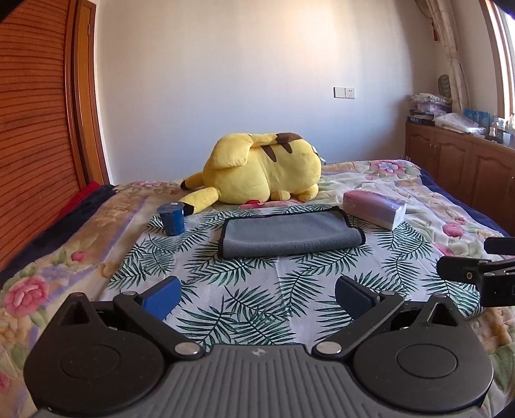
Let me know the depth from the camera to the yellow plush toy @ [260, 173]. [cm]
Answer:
~69.0 cm
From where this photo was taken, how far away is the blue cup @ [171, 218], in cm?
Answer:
~49.9 cm
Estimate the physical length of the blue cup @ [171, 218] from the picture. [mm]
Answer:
~76 mm
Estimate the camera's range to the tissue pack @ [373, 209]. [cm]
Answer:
~50.7 cm
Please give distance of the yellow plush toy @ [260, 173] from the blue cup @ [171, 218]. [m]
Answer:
~0.305 m
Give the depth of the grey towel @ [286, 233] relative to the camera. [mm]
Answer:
~486 mm
